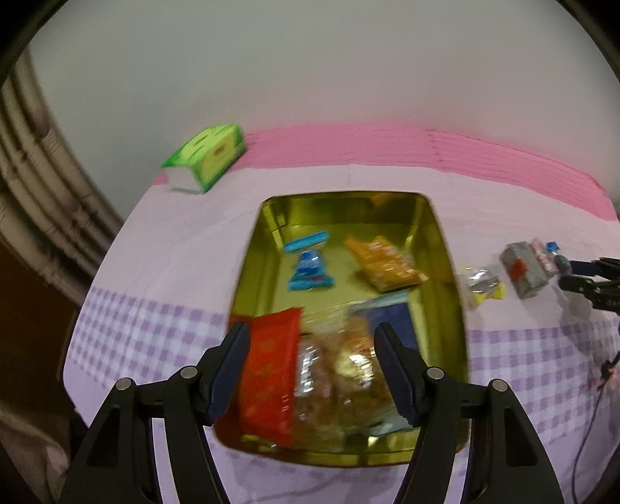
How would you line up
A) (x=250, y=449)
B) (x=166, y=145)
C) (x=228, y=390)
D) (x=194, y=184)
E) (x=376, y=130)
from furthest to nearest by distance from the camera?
(x=166, y=145)
(x=376, y=130)
(x=194, y=184)
(x=250, y=449)
(x=228, y=390)

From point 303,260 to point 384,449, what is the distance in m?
0.184

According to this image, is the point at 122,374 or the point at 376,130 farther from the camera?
the point at 376,130

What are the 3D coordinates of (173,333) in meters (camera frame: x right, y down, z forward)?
(-0.152, 0.079, 0.223)

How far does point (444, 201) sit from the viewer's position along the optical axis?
10.95 inches

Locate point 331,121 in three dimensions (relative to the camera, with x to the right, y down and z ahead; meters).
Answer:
(0.042, -0.284, 0.421)

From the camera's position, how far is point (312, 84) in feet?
1.177

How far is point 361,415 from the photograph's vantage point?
0.138 m

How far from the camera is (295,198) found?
24.5 cm

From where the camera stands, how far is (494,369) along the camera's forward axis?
0.156 m

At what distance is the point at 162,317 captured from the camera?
0.236 metres

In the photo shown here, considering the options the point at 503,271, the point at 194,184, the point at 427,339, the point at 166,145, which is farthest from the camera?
the point at 166,145

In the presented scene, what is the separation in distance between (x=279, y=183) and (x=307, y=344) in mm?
245

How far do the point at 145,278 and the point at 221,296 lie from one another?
138mm

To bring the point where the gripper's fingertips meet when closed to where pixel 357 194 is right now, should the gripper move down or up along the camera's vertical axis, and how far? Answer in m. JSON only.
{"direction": "up", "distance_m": 0.105}

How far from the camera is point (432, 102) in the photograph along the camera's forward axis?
13.31 inches

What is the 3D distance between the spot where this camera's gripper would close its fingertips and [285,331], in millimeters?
56

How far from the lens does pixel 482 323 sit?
0.183m

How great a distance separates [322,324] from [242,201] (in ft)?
0.738

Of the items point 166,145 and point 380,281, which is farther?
point 166,145

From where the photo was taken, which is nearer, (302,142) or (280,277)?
(280,277)

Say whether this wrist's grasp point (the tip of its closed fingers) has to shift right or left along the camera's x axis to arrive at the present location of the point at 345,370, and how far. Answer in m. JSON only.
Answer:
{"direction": "right", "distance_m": 0.024}

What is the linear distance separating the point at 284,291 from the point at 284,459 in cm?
15.9

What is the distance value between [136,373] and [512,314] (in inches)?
16.67

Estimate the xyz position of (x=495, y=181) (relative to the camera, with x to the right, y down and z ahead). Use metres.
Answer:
(0.309, -0.135, 0.292)

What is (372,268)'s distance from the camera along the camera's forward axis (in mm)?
209

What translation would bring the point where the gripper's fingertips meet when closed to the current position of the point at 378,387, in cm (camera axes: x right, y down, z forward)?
(4.6, 5.0, 1.1)
